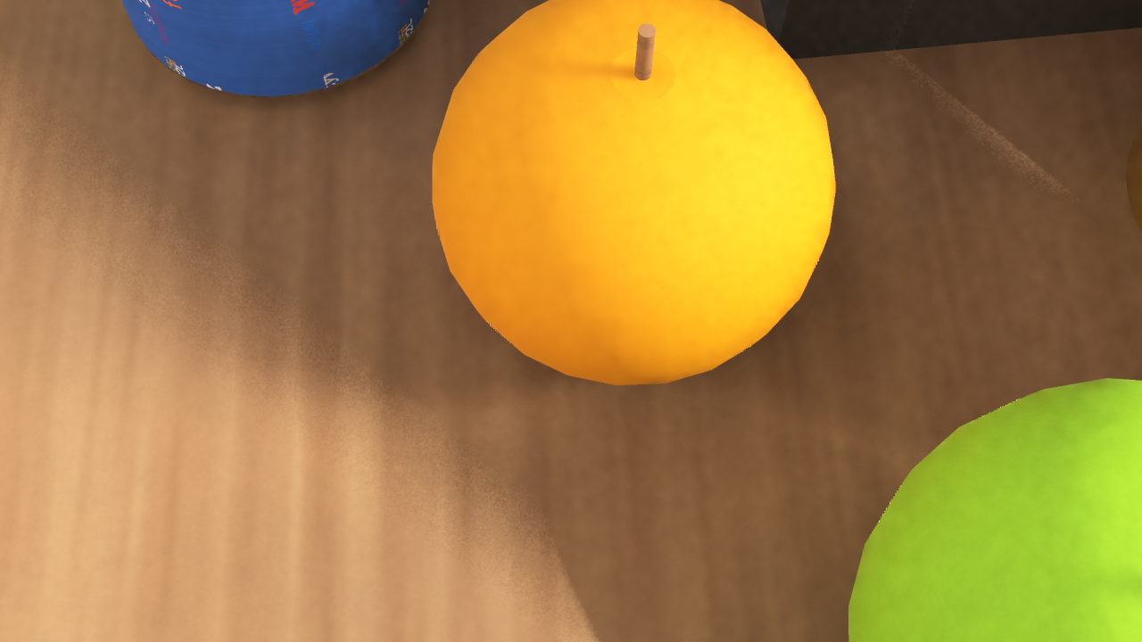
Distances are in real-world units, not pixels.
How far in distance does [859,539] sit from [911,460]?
0.02m

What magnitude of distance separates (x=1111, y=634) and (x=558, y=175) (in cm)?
9.6

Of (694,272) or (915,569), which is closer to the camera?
(915,569)

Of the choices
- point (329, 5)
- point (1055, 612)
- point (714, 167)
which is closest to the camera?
point (1055, 612)

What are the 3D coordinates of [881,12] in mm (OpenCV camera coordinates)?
(62, -62, 266)

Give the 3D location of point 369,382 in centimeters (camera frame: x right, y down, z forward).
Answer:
(-3.7, 1.1, 24.3)

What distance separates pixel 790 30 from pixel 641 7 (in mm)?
72

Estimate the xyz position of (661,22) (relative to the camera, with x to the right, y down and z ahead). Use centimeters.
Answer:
(1.4, -4.6, 20.3)

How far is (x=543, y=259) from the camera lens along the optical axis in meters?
0.20

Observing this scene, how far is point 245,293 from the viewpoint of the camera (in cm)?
25.1

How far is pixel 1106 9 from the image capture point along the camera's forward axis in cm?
27.4

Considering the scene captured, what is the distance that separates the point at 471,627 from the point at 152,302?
0.09 m

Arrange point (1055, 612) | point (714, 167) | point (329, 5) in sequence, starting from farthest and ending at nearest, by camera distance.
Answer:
point (329, 5) → point (714, 167) → point (1055, 612)

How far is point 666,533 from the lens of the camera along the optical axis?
231 mm

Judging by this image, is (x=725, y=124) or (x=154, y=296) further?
(x=154, y=296)

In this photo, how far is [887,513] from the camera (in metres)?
0.19

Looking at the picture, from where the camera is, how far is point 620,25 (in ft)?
0.67

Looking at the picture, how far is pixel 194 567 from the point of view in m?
0.23

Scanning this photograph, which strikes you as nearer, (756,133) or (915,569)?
(915,569)

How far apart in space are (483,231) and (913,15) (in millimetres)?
116

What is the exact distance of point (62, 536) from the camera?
0.23 meters

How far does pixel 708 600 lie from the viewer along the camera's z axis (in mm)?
226
